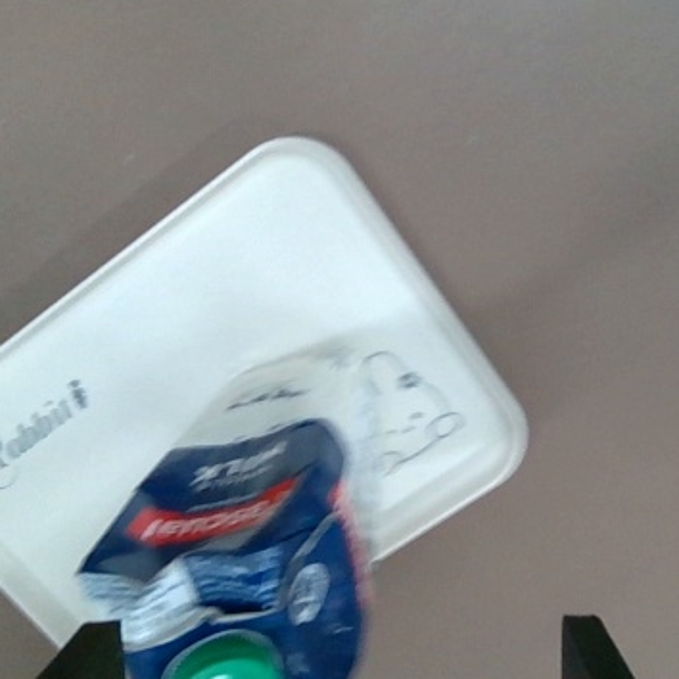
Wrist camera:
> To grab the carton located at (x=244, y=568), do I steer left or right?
Going by the photo, left.
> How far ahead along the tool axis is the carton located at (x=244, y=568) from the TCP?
48 millimeters along the approach axis.
